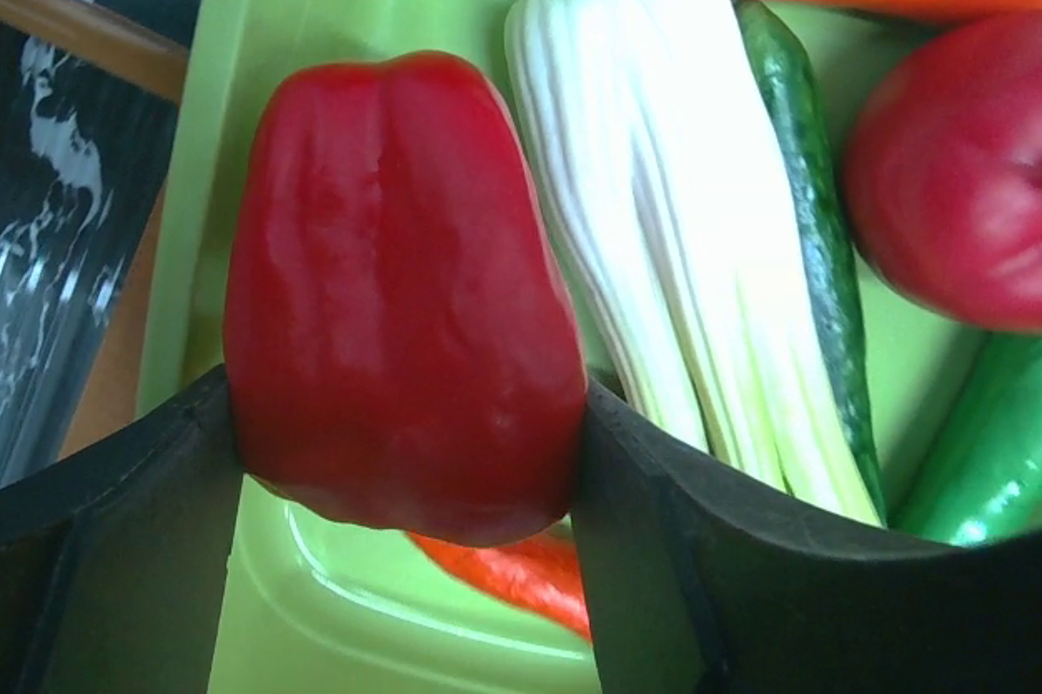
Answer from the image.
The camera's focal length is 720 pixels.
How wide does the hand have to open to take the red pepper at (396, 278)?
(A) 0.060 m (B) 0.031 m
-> A
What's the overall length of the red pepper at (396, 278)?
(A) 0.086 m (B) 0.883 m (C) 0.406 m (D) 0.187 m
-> A
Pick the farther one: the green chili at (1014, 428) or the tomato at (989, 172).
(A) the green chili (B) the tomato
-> A
